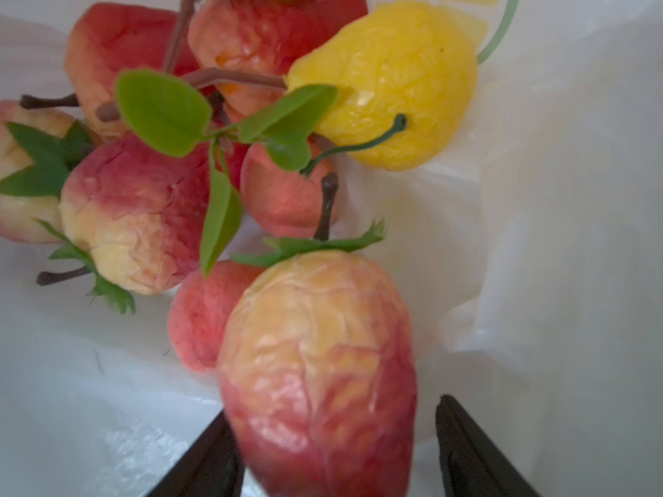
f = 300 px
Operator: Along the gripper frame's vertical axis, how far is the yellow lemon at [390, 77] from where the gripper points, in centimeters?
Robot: up by 8.9
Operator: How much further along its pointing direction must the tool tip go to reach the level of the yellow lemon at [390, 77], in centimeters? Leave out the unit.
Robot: 4.6
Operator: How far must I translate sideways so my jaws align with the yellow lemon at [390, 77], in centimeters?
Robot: right by 1.8
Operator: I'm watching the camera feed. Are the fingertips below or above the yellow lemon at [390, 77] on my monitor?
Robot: Below.
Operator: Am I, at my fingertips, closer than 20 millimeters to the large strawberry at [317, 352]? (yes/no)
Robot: No.
